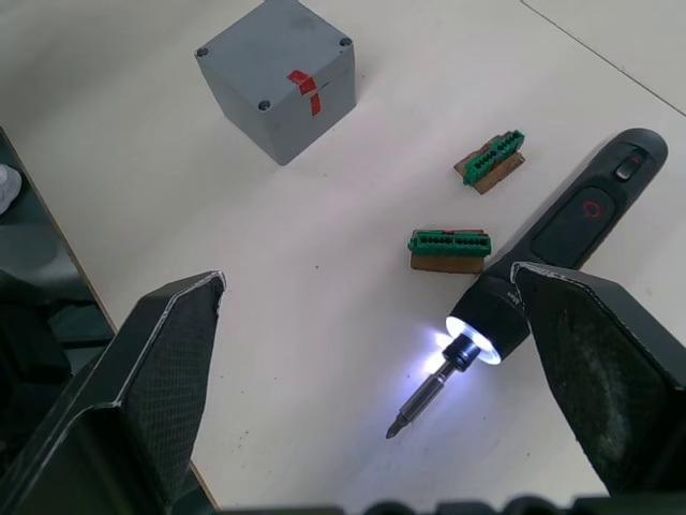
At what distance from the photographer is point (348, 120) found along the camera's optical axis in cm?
29.6

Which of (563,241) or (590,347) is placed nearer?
(590,347)

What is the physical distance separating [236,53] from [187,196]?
0.10m

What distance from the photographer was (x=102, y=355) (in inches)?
2.55

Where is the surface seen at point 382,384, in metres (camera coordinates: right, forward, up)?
(0.022, 0.234, -0.073)

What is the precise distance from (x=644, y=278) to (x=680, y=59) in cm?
16.4

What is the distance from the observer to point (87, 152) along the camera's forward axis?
318 mm

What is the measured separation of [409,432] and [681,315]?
0.15 m

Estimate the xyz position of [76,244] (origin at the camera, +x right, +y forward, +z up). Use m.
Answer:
(-0.187, 0.291, 0.007)

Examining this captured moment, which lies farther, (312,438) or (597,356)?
(312,438)

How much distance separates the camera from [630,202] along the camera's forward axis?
0.767 feet

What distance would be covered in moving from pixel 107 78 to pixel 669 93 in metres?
0.41

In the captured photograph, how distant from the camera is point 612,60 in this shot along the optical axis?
0.28 metres

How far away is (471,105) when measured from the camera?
0.28m

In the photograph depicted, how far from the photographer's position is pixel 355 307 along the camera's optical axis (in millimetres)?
252

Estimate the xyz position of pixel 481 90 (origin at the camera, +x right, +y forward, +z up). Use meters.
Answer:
(0.096, 0.288, 0.113)

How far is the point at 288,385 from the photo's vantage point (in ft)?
0.79

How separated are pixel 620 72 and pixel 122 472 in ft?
1.13

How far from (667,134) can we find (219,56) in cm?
28.1

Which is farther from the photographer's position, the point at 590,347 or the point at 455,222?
the point at 455,222

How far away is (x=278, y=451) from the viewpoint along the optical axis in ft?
0.75
